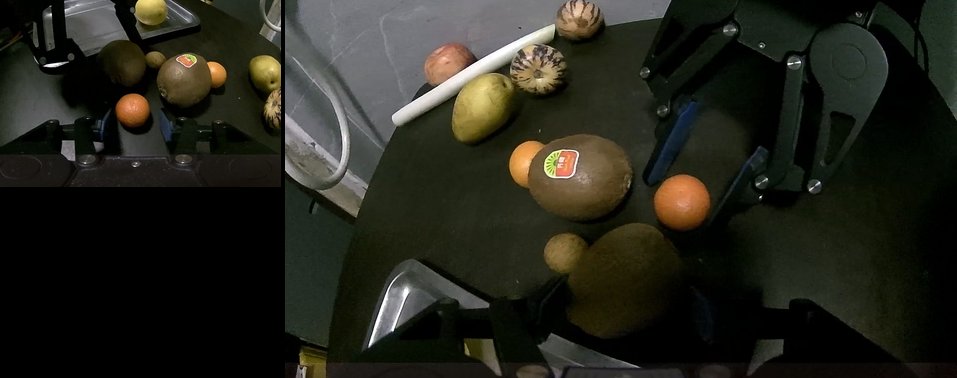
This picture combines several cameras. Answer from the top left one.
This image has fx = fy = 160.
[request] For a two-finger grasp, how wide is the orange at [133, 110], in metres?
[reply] 0.033
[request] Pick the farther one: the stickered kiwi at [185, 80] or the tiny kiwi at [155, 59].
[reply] tiny kiwi
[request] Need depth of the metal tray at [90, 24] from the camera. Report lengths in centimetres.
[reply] 28.9
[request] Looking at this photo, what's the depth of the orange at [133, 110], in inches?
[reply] 5.8
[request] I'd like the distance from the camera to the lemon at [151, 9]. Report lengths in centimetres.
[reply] 25.2
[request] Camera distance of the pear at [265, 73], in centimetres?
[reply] 17.0
